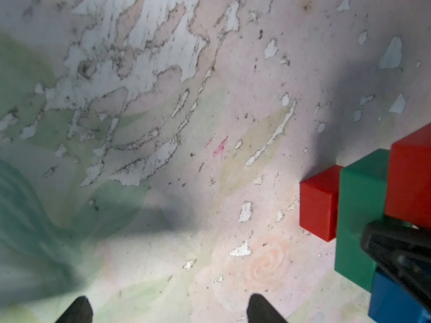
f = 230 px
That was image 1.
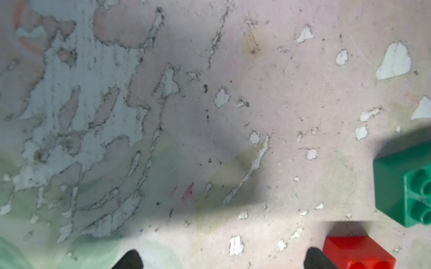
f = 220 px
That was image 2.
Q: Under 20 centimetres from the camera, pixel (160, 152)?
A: Yes
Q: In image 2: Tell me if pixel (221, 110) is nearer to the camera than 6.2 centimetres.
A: No
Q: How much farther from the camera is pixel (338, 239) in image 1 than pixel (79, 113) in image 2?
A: 5.8 centimetres
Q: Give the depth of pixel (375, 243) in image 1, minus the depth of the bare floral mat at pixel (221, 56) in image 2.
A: 3.7 centimetres
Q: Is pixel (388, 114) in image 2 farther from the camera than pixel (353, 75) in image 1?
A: No
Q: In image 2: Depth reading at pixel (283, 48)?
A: 9.8 centimetres
